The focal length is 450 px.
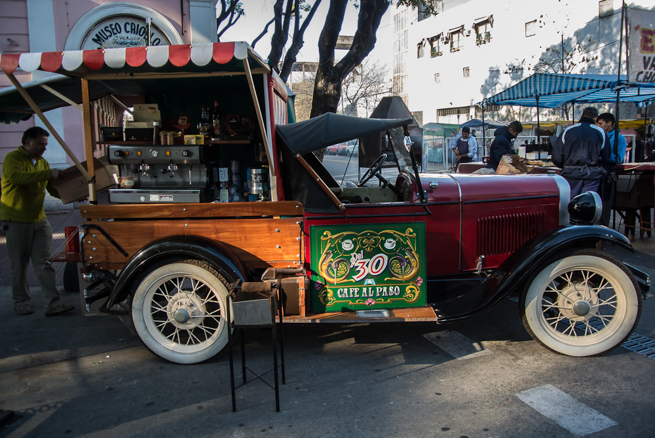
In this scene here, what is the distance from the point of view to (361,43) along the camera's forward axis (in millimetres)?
9094

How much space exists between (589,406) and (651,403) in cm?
40

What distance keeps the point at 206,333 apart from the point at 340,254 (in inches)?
50.2

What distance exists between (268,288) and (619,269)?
104 inches

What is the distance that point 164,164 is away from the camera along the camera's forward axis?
13.2 feet

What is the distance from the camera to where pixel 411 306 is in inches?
144

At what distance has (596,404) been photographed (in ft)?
9.31

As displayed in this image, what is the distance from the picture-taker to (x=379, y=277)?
3.61 m

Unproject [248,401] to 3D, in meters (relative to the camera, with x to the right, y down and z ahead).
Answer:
(-0.53, 1.22, 2.99)

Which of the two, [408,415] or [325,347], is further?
[325,347]

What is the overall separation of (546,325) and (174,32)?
31.8 feet

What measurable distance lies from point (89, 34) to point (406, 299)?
31.9 feet

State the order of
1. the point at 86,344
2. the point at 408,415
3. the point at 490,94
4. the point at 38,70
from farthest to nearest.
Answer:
the point at 490,94 → the point at 86,344 → the point at 38,70 → the point at 408,415

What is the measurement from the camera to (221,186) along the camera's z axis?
165 inches

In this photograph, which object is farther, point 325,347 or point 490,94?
point 490,94

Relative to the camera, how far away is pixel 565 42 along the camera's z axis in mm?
24812

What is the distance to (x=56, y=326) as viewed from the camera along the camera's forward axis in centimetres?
445

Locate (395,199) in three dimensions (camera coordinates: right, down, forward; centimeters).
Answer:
(68, -20, 447)

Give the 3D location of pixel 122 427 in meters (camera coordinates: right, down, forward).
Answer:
(-1.25, 1.28, 2.74)

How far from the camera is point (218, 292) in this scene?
3.46 m

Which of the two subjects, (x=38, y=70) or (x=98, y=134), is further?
(x=98, y=134)

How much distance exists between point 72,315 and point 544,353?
4.59 meters

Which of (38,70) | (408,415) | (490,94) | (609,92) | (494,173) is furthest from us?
(490,94)
